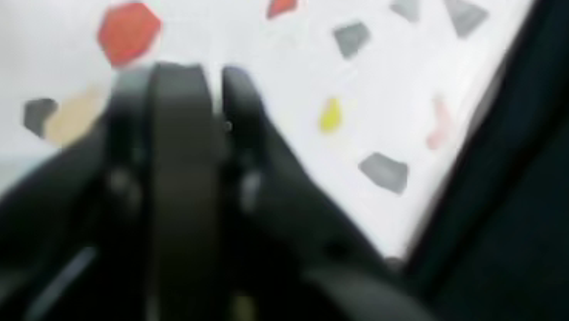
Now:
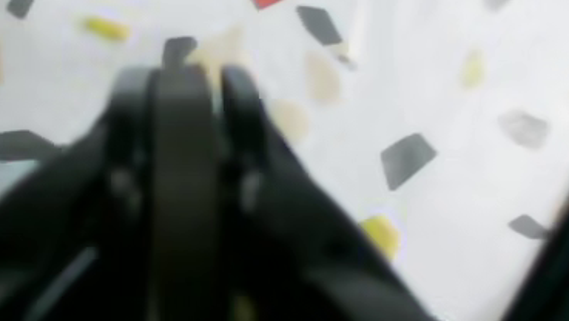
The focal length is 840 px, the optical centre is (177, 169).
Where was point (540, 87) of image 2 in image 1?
[397, 129]
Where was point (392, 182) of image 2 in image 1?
hidden
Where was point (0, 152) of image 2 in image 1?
out of view
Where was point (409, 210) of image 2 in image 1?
hidden
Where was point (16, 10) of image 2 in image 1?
out of view
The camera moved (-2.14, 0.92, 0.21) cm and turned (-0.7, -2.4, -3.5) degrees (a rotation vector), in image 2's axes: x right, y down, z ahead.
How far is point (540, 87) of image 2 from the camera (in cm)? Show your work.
Match in image 1: (397, 129)
Lens distortion: small
Corrected for the turn = (397, 129) rotated by (0.7, 2.4, 3.5) degrees = (438, 133)
Disparity in x = 438 − 540 = -102 px
Pixels from centre = 438 − 177 = 261 px
Depth = (focal length × move right − pixels from centre × move ahead) ÷ disparity = (840 × (-2.14) − 261 × 0.21) ÷ (-102) = (-1797.6 − 54.81) ÷ (-102) = -1852.41 ÷ (-102) = 18.2 cm
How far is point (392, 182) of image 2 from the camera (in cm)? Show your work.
Match in image 1: hidden, so can't triangulate
Depth ≈ 17.5 cm
